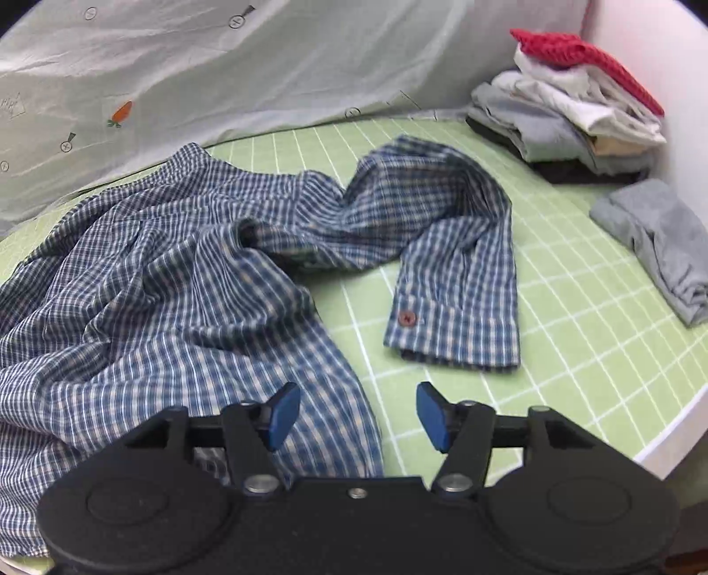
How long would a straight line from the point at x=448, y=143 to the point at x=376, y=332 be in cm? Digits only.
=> 40.8
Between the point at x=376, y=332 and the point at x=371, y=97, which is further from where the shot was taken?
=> point at x=371, y=97
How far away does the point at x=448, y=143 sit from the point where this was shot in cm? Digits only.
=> 49.7
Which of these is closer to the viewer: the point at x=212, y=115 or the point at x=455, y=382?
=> point at x=455, y=382
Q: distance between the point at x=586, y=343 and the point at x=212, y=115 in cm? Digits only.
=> 67.5
